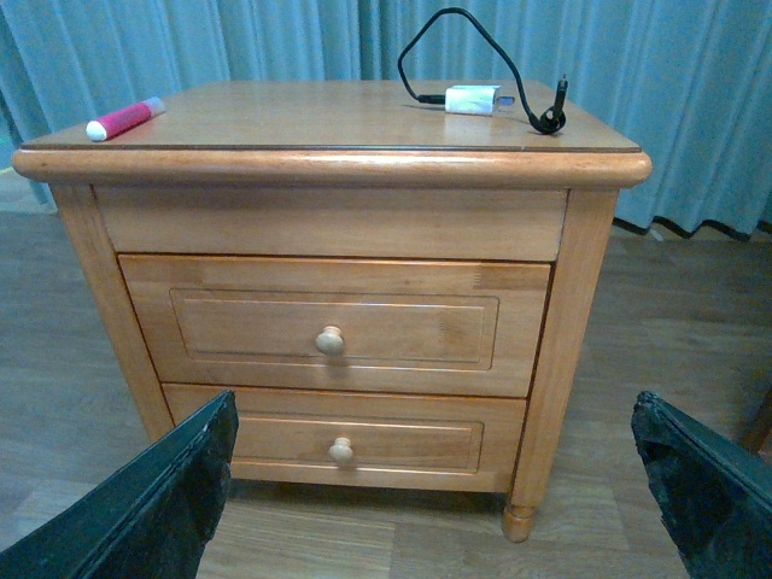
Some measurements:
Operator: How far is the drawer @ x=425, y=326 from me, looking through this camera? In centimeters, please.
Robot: 43
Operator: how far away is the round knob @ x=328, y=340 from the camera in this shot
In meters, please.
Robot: 0.42
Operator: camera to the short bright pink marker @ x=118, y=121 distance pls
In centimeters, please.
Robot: 40
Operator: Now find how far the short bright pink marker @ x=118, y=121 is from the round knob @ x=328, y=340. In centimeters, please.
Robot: 25
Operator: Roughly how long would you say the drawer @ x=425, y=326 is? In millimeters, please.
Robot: 368
